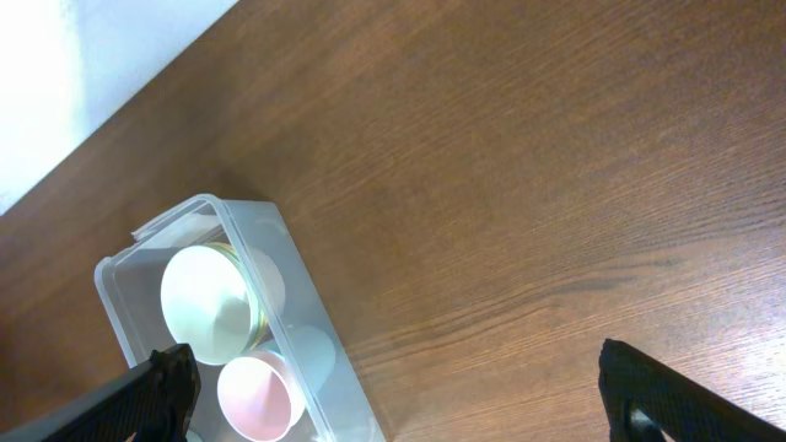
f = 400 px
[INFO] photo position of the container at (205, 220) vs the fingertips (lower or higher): higher
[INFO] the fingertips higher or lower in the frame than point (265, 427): higher
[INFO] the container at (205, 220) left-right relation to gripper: left
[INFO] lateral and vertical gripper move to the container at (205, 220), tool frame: left: 18.6 centimeters and down: 9.5 centimeters
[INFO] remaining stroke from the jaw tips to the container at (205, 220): 28.9 centimeters
